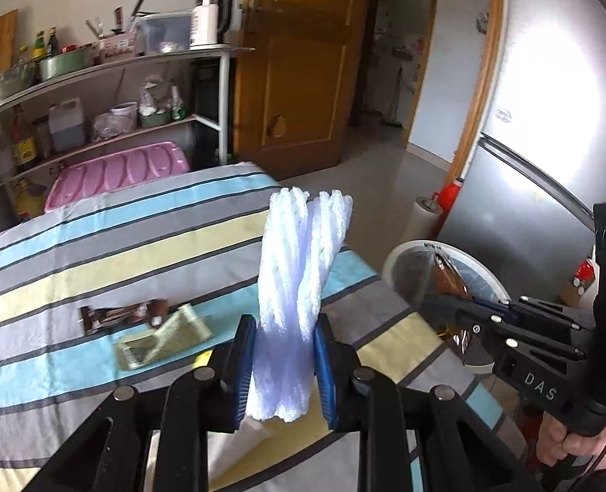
Which has the larger depth value, the spot at x=94, y=183 or the spot at x=427, y=303?
the spot at x=94, y=183
Which has the larger depth value, the spot at x=255, y=384 or the spot at x=148, y=95?
the spot at x=148, y=95
Which has the larger depth value, the spot at x=146, y=93 or the spot at x=234, y=223?
the spot at x=146, y=93
